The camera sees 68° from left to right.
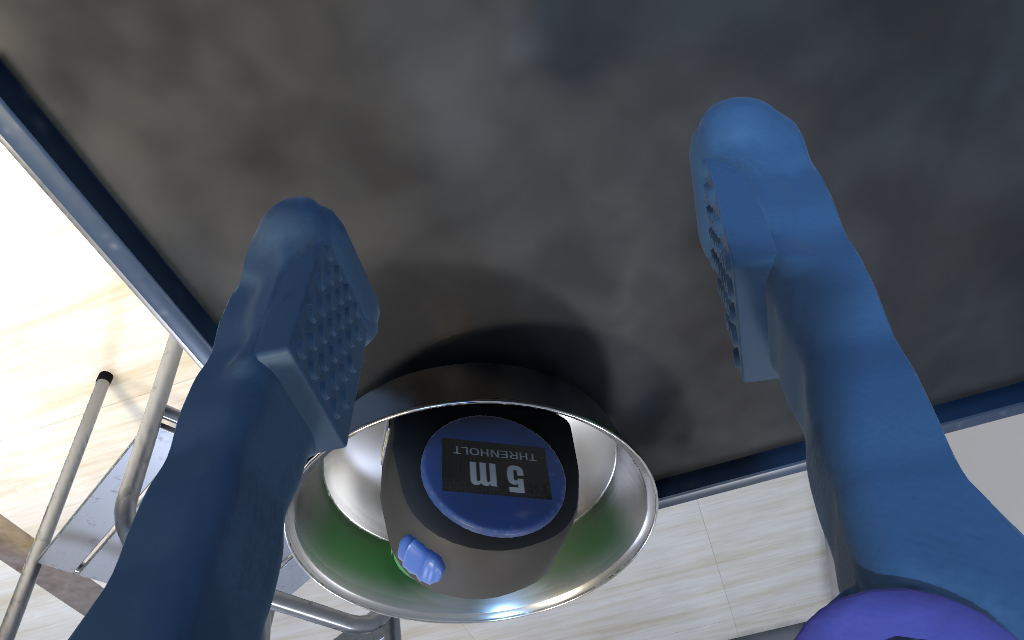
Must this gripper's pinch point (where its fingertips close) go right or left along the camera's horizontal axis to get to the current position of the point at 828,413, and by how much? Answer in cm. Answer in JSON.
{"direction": "right", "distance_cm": 3.0}

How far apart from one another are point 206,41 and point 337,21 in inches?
1.48

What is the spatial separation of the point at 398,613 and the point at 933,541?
1.046 feet

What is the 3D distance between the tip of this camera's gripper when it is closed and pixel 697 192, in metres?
0.031

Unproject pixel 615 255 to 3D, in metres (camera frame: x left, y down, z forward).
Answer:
(-0.038, -0.023, 0.274)

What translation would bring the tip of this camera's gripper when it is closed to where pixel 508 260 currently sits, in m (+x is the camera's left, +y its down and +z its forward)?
(0.003, -0.005, 0.137)

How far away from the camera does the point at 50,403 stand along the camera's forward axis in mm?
1606

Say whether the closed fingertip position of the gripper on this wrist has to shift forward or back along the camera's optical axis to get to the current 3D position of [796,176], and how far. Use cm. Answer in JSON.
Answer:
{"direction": "back", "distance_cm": 2.7}

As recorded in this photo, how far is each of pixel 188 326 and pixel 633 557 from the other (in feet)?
0.672

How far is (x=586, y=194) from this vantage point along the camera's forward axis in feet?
0.842

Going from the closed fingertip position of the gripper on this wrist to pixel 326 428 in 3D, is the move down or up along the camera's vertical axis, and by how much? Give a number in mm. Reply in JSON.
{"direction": "down", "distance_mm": 33}

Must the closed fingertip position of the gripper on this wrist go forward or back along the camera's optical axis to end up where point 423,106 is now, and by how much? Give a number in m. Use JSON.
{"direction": "forward", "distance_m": 0.097}

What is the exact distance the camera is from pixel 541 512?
261 millimetres

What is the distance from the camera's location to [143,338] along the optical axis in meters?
1.511

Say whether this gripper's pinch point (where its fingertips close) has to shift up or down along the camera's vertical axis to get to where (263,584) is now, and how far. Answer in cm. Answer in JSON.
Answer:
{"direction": "down", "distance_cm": 4.9}

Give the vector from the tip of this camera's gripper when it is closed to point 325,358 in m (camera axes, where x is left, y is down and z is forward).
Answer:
(0.030, 0.022, -0.019)

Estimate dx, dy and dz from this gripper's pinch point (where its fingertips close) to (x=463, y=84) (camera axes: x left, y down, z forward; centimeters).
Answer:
(1.6, -5.5, 9.3)

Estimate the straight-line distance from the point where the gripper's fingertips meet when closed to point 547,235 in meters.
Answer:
0.133

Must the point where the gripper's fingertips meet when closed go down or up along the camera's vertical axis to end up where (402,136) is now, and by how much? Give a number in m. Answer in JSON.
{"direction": "up", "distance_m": 0.041}

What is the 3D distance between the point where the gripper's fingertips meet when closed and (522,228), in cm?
13.0
